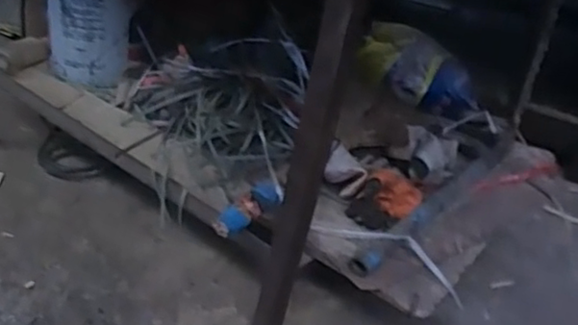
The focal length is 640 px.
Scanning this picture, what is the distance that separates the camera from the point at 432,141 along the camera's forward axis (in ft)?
4.57

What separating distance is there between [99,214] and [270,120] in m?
0.50

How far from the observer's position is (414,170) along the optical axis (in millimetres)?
1358

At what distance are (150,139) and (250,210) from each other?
32.3cm

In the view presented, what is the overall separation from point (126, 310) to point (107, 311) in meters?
0.04

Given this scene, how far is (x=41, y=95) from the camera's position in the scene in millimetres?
1429

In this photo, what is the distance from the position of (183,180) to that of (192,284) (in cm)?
23.2

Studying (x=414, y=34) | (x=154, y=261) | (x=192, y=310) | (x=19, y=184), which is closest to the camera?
(x=192, y=310)

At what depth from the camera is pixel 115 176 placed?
1629mm

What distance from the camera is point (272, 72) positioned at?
4.974 ft

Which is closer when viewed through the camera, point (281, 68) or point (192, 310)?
point (192, 310)

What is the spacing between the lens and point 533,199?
1407mm

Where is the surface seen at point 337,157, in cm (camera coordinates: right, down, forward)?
(8.4, -1.1, 124.4)

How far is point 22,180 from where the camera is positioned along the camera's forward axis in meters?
1.61

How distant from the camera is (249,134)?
130.1 cm

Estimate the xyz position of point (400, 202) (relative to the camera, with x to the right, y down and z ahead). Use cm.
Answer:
(20.0, 7.3, 125.7)

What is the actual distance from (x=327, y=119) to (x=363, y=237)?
0.35 metres

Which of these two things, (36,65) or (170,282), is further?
(36,65)

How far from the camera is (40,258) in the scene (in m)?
1.34

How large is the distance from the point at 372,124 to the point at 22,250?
32.77 inches

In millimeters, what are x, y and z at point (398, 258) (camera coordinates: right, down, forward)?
(181, 164, 1160)

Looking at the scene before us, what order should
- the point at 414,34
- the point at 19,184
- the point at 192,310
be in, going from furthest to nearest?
the point at 414,34
the point at 19,184
the point at 192,310

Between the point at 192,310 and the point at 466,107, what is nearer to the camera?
the point at 192,310
